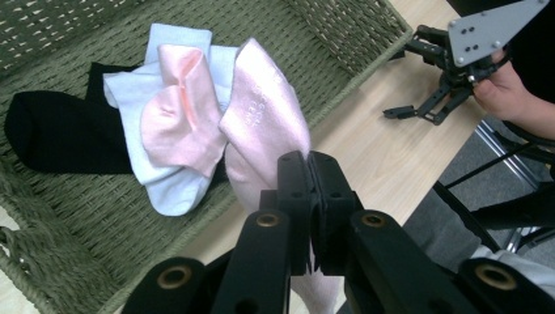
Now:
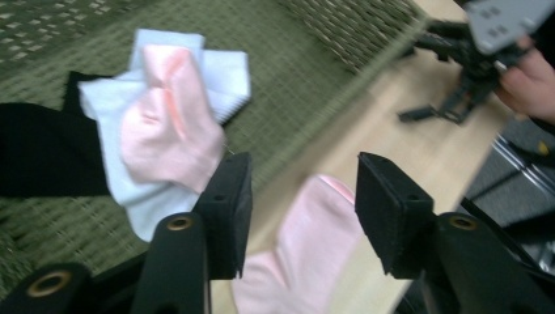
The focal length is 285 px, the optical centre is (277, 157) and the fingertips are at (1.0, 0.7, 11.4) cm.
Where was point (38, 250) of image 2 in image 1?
[72, 217]
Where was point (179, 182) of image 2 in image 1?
[191, 167]
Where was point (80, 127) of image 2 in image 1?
[104, 115]
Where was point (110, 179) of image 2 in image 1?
[133, 162]
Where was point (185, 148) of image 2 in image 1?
[196, 138]
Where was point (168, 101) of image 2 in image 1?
[182, 97]
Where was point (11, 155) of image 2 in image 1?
[45, 136]
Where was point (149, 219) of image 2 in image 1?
[164, 196]
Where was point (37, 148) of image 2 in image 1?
[66, 131]
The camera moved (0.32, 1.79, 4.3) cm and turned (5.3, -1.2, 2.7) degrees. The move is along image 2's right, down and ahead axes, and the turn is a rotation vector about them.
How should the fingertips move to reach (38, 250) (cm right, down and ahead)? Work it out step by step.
In image 1: (72, 217)
Lens distortion: small
Without the rotation = (72, 217) rotated by (-5.3, 1.2, -2.7) degrees = (80, 254)
Disparity in x = 80 - 38 = 42 px
Pixels from centre = 80 - 277 = -197 px
Depth = (focal length · move right - pixels from centre · move ahead) / disparity = (285 · 0.32 - (-197) · 4.3) / 42 = (91.2 - (-847.1)) / 42 = 938.3 / 42 = 22.3 cm
Right of the camera ≈ -18.9 cm
Down from the camera ≈ 7.4 cm
Offset = (right, down, depth) - fingertips = (-18.9, 7.4, 22.3) - (1.0, 0.7, 11.4) = (-19.9, 6.7, 10.9) cm
Would closing now pinch that exact spot? no
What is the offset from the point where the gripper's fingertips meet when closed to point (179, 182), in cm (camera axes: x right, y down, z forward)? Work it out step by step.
In image 1: (191, 167)
Lens distortion: small
Without the rotation = (191, 167) rotated by (-5.3, 1.2, -2.7) degrees = (198, 197)
Disparity in x = 198 - 179 = 19 px
Pixels from centre = 198 - 277 = -79 px
Depth = (focal length · move right - pixels from centre · move ahead) / disparity = (285 · 0.32 - (-79) · 4.3) / 19 = (91.2 - (-339.7)) / 19 = 430.9 / 19 = 22.7 cm
Right of the camera = (x - centre x) · depth / focal length = (179 - 277) · 22.7 / 285 = -7.8 cm
Down from the camera = (y - centre y) · depth / focal length = (182 - 157) · 22.7 / 285 = 2.0 cm
Offset = (right, down, depth) - fingertips = (-7.8, 2.0, 22.7) - (1.0, 0.7, 11.4) = (-8.8, 1.3, 11.3) cm
Would closing now pinch that exact spot? no
